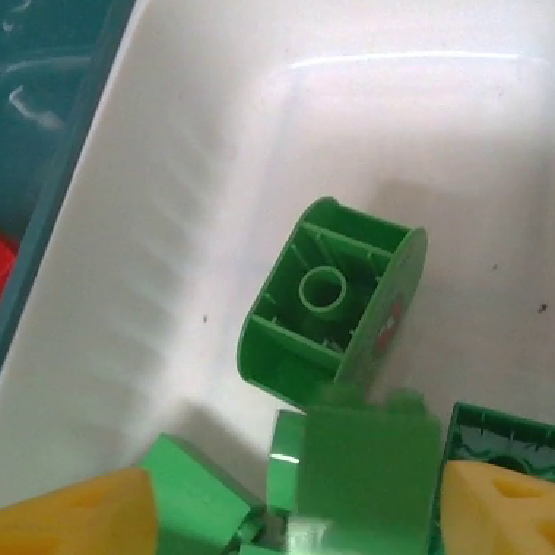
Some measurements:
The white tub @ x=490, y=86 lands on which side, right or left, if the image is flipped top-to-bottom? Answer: right
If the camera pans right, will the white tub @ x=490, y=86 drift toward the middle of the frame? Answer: yes
